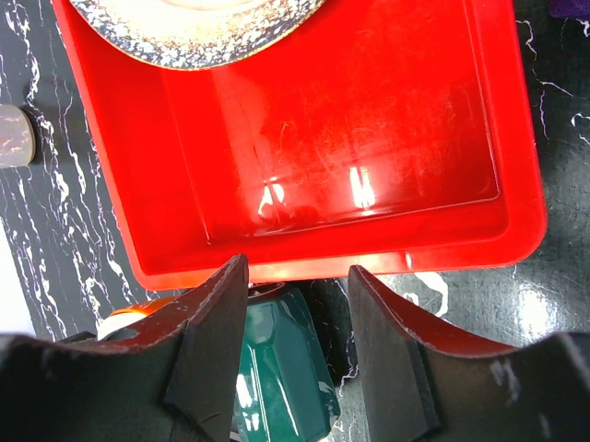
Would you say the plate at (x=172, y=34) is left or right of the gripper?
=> left
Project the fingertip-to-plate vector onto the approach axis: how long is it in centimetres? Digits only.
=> 19.3
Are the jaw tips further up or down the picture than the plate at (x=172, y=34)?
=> down
